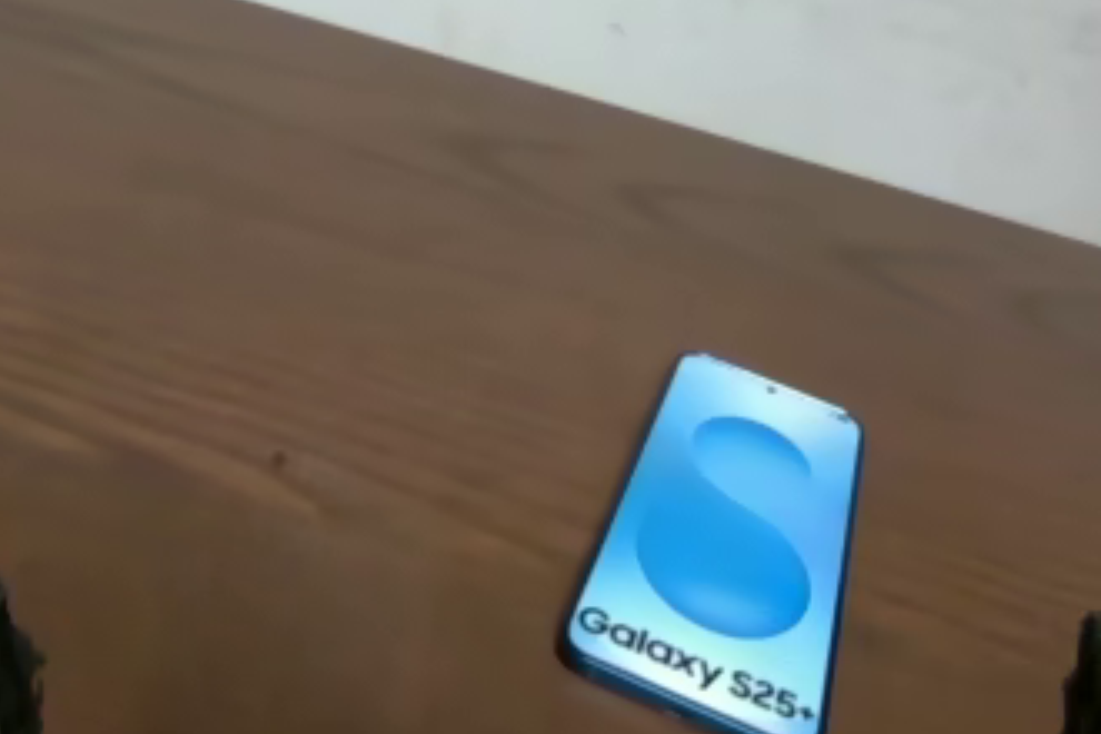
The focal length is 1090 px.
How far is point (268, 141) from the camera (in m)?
0.474
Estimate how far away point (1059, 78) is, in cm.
58.9
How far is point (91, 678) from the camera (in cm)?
25.2
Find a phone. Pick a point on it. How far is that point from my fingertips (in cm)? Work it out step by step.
Where the fingertips would meet: at (549, 688), depth ≈ 9.5 cm
Phone: at (702, 618), depth ≈ 30.7 cm
Ahead = object depth - fingertip depth = 30.7 - 9.5 = 21.2 cm
Right of the fingertips ≈ 4.1 cm
Down from the fingertips ≈ 5.5 cm
Total distance = √(ahead² + right² + down²) = √(21.2² + 4.1² + 5.5²) = 22.3 cm
